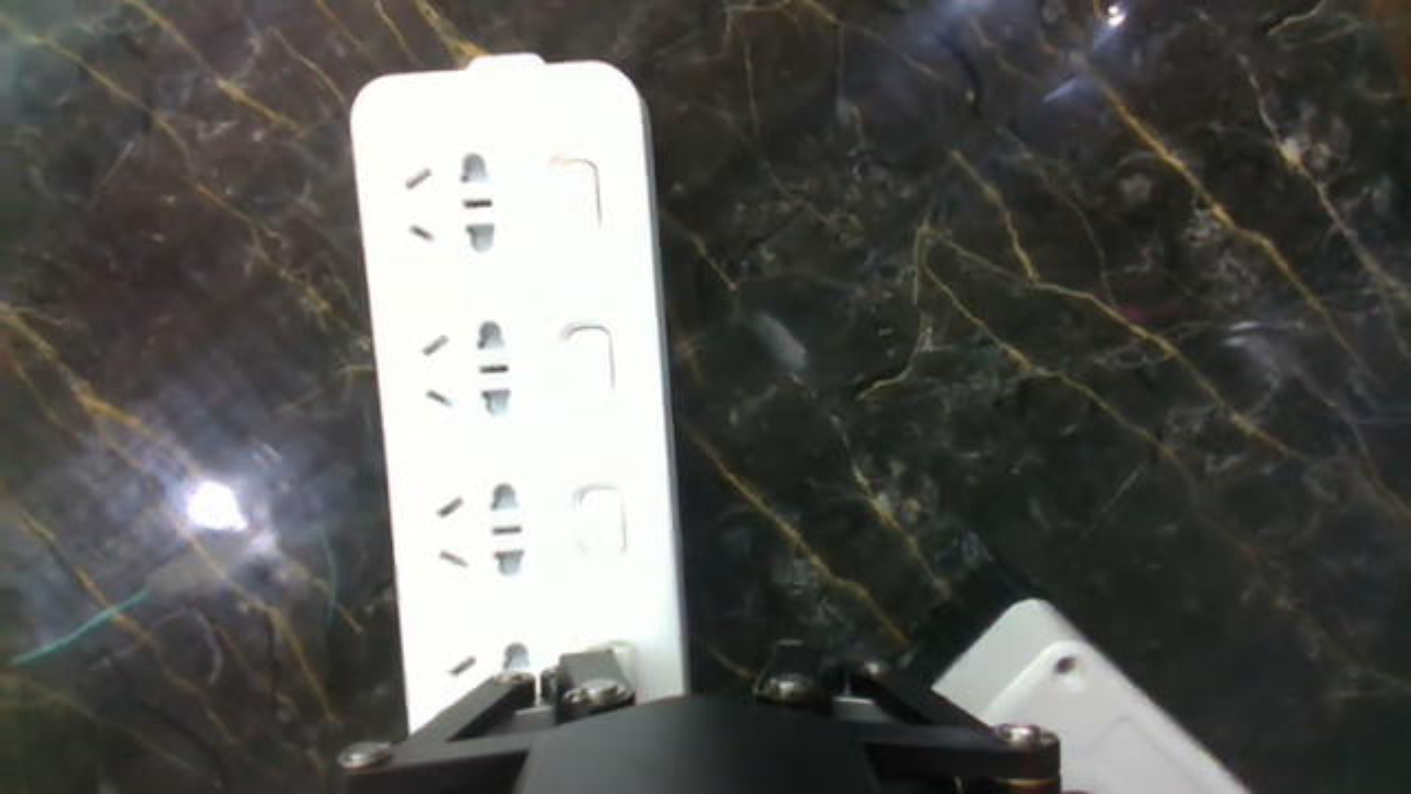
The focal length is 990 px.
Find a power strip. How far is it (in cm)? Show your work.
Location: (501, 146)
Opposite edges: (381, 399), (664, 372)
Size in pixels = √((664 - 381)² + (399 - 372)²) = 284 px
Actual size ≈ 7.1 cm
Depth = focal length · actual size / size in pixels = 990 · 7.1 / 284 = 24.8 cm
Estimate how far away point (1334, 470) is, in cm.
27.2
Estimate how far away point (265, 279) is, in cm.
27.7
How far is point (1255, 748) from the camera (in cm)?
28.0
